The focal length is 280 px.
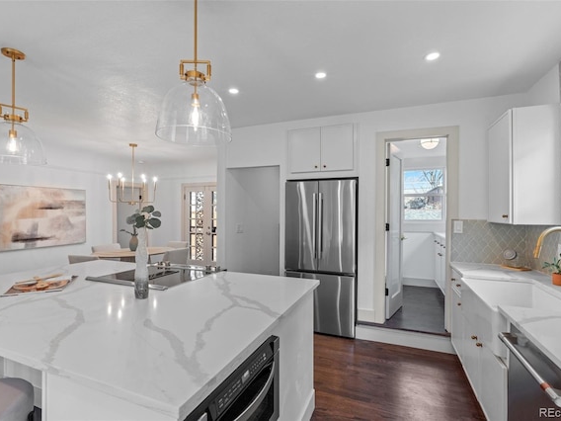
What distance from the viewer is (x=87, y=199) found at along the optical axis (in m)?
5.72

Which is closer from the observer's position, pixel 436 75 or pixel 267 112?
pixel 436 75

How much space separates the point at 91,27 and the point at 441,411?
3437 mm

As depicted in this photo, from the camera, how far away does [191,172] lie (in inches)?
272

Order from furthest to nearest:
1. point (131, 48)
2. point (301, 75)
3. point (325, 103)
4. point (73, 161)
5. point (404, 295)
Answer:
point (73, 161) → point (404, 295) → point (325, 103) → point (301, 75) → point (131, 48)

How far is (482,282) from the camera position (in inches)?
87.3

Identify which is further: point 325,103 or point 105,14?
point 325,103

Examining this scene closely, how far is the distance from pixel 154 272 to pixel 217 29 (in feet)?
5.75

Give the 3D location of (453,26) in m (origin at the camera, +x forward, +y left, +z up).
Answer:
(1.71, -1.06, 1.12)

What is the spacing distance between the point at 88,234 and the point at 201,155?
269 centimetres

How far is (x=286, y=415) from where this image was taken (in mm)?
1577

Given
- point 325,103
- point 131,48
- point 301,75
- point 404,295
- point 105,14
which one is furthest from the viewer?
point 404,295

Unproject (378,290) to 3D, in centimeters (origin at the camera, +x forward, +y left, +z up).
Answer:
(317, -111, -89)

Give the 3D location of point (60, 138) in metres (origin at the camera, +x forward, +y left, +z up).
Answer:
(4.49, 3.39, 1.11)

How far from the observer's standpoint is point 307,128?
11.5ft

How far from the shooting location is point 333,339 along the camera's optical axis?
3185 mm

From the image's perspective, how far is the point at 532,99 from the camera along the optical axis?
2551 mm

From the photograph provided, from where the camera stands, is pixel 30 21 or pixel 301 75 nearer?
pixel 30 21

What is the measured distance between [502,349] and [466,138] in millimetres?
2124

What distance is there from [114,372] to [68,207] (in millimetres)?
5668

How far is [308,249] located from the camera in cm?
339

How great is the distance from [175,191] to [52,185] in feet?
8.01

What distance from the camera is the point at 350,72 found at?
2.32 meters
